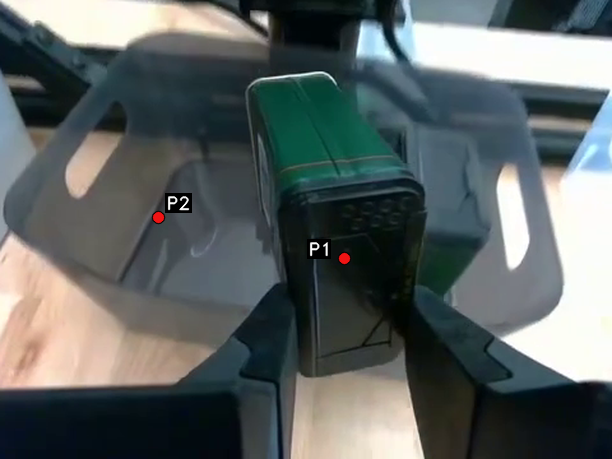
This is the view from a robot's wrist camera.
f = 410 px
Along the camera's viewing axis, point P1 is 86 millimetres out.
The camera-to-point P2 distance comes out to 242 millimetres.
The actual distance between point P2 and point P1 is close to 183 millimetres.
